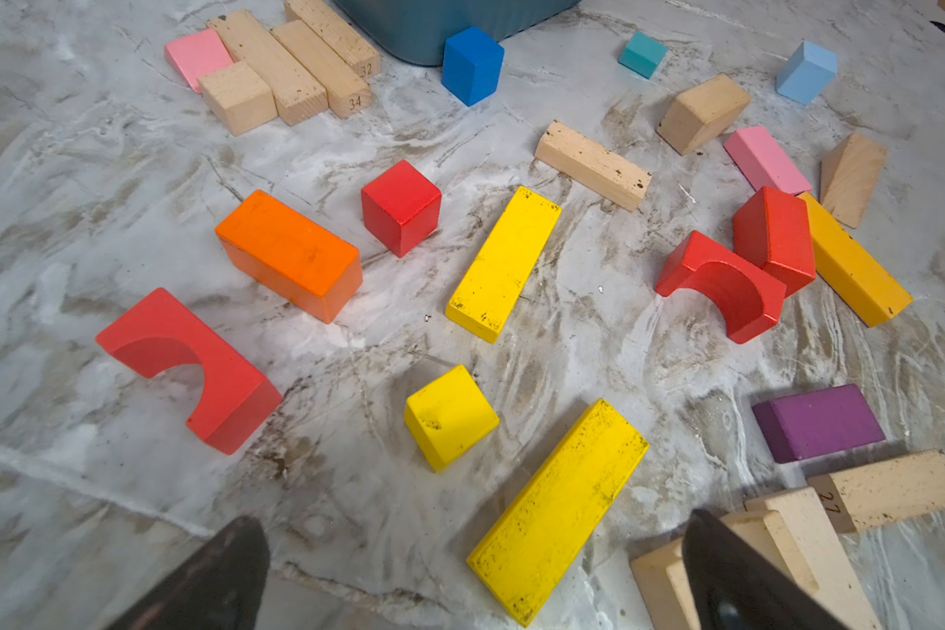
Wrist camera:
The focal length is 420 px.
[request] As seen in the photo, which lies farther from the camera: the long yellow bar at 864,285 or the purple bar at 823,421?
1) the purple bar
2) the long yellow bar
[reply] 2
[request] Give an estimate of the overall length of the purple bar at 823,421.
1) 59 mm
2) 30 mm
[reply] 1
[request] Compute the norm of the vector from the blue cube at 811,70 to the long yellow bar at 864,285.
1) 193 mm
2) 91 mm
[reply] 1
